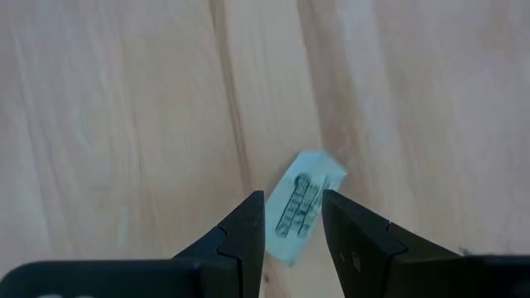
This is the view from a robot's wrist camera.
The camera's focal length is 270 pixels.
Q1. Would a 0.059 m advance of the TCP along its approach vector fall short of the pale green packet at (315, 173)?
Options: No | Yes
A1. No

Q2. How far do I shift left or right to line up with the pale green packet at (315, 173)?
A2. Right: 1.7 cm

